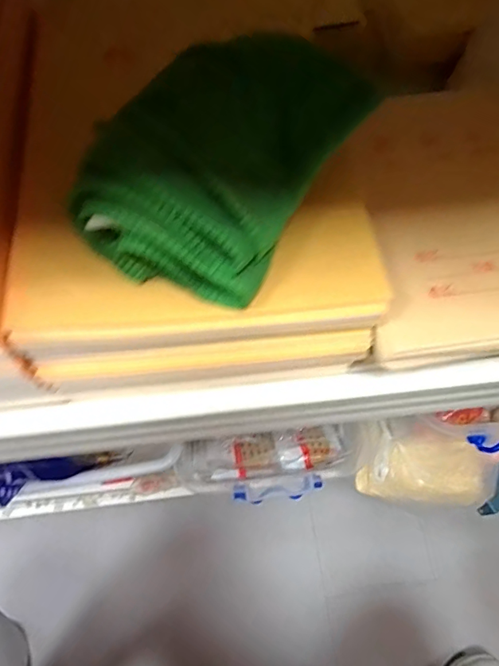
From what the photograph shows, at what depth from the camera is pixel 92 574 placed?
2.618 feet

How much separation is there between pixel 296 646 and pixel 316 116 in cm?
85.5

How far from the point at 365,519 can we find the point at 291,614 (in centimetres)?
21.4

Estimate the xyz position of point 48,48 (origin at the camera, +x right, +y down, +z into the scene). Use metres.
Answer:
(-0.126, -0.178, 0.281)

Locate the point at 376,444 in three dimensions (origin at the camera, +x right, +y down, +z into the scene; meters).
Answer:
(0.183, 0.159, 0.646)

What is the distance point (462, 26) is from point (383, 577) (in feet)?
2.710

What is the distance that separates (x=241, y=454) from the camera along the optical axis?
610 mm

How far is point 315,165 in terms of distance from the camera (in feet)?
0.729

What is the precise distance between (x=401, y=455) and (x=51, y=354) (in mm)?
545

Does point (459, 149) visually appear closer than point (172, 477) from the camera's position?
Yes

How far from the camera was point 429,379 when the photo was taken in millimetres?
307

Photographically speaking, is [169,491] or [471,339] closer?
[471,339]

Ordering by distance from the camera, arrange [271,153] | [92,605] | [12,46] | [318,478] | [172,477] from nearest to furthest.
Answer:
1. [271,153]
2. [12,46]
3. [318,478]
4. [172,477]
5. [92,605]

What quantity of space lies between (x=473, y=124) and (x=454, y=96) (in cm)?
2.9

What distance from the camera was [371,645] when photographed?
29.86 inches

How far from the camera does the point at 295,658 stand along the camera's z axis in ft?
2.518

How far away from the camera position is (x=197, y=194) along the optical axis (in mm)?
193

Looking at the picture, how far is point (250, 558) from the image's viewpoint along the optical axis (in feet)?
2.725

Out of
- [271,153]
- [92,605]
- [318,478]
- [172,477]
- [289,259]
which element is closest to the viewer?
[271,153]

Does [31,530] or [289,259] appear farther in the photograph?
[31,530]

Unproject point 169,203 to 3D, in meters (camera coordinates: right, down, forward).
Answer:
(-0.033, -0.054, 0.188)

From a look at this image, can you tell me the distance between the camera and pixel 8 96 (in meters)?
0.260

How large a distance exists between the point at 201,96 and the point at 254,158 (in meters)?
0.038
